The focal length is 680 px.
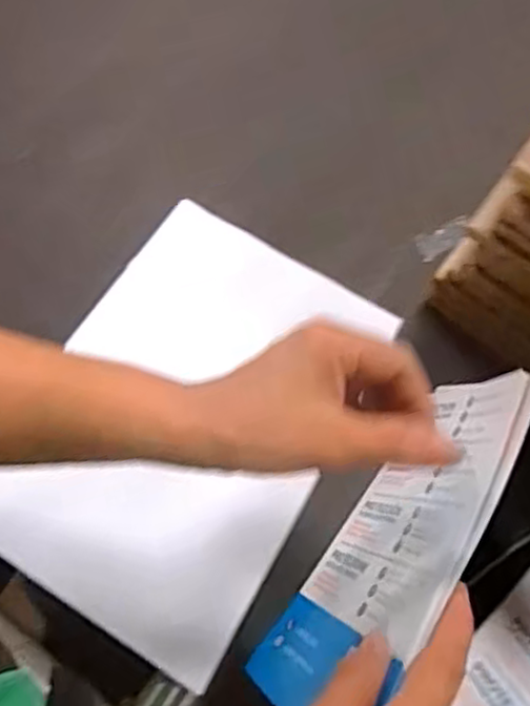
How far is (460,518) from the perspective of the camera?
0.370 metres

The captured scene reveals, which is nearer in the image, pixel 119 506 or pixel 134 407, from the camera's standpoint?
pixel 134 407

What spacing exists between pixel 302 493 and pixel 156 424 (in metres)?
0.205

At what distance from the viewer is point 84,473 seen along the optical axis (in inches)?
19.59

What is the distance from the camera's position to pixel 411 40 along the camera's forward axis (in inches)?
27.93

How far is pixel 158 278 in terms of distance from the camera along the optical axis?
0.568 meters

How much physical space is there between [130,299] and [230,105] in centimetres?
23.6

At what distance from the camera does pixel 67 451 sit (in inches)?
13.39

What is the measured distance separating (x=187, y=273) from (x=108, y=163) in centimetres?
13.0

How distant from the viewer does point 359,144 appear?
698mm

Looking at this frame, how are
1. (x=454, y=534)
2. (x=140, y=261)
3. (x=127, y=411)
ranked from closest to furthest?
(x=127, y=411) → (x=454, y=534) → (x=140, y=261)

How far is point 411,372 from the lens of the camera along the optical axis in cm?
32.5

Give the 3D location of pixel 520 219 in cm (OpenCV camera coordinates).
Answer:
(15.5, -8.2, 40.0)

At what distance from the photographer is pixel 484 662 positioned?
1.539ft

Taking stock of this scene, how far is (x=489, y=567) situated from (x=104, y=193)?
42.2cm

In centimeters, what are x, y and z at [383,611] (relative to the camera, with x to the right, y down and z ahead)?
(6.2, 12.9, 38.4)

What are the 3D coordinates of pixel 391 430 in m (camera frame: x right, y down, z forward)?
(0.056, 0.032, 0.309)

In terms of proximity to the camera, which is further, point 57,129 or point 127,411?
point 57,129

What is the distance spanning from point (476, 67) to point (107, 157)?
408mm

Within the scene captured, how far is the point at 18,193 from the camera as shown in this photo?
0.592 meters

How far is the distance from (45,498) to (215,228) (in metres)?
0.236

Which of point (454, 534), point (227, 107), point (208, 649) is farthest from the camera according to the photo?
point (227, 107)

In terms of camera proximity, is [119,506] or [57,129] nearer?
[119,506]
